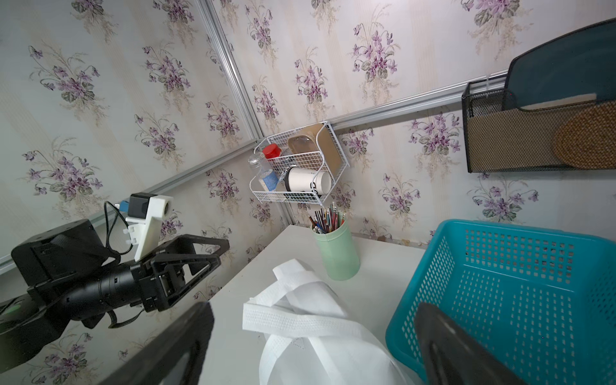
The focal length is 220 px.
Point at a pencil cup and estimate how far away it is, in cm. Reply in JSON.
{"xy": [338, 253], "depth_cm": 58.6}
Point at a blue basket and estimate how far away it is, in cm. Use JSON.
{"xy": [523, 284], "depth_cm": 44.6}
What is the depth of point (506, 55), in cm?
39.7
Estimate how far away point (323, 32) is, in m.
0.581
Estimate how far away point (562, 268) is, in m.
0.407
